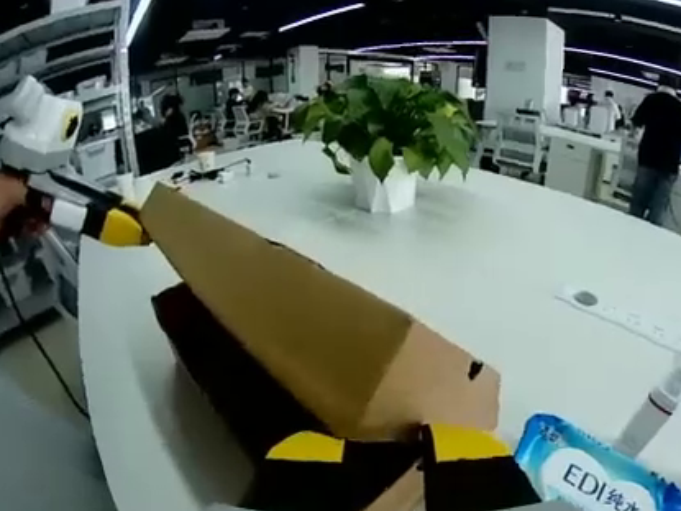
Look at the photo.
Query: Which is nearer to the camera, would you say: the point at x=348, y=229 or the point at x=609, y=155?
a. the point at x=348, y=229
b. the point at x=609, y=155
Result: a. the point at x=348, y=229
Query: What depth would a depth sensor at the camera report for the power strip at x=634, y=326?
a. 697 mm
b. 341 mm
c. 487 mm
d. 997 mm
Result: b. 341 mm
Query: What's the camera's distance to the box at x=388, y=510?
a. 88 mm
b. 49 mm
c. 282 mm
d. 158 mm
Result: d. 158 mm
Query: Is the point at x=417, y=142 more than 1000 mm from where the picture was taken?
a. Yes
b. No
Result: b. No
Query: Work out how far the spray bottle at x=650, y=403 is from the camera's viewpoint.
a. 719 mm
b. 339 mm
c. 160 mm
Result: c. 160 mm
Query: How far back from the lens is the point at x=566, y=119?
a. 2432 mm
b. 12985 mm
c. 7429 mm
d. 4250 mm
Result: d. 4250 mm
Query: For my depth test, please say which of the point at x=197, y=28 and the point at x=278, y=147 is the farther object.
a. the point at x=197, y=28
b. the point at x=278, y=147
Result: a. the point at x=197, y=28
